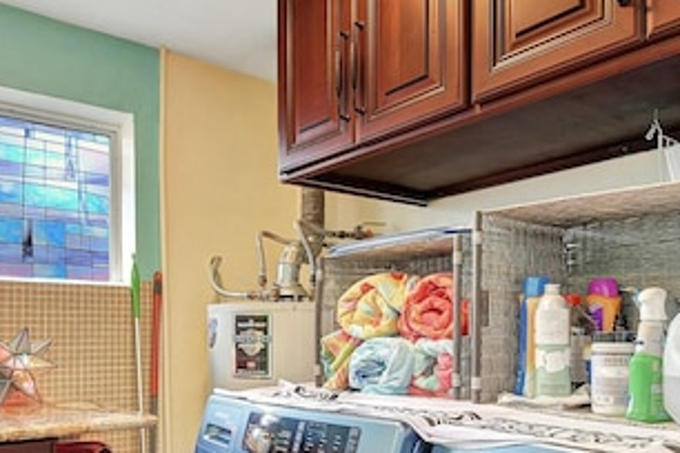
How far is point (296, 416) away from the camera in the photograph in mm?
1221

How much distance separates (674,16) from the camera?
1.16 metres

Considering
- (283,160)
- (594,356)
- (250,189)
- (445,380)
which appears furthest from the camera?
(250,189)

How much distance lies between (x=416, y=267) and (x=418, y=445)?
2.92 ft

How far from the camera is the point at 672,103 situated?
56.0 inches

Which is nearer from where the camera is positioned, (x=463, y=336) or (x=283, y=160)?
(x=463, y=336)

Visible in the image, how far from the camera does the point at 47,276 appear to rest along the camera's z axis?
7.34ft

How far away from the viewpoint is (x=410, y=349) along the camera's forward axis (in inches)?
60.2

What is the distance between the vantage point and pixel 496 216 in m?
1.48

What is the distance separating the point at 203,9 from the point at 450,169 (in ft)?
3.67

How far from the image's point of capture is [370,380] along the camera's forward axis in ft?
5.06

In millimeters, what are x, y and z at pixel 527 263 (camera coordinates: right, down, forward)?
(435, 97, 1557)

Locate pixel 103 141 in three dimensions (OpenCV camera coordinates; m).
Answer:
(-0.97, -0.35, 2.49)

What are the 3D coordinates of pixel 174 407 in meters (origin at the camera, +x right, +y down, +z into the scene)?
(-0.67, 0.74, 2.38)

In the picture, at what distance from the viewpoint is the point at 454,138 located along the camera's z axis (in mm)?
1598

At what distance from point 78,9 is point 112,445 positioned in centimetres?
162

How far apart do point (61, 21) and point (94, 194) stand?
2.12 ft

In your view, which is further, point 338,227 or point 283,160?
point 338,227

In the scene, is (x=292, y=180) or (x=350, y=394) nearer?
(x=350, y=394)

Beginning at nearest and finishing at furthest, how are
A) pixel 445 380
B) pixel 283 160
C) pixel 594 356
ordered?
pixel 594 356 → pixel 445 380 → pixel 283 160

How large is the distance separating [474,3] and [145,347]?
1.66 metres

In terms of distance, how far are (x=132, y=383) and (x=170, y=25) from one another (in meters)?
1.38

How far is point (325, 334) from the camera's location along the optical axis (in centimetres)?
177
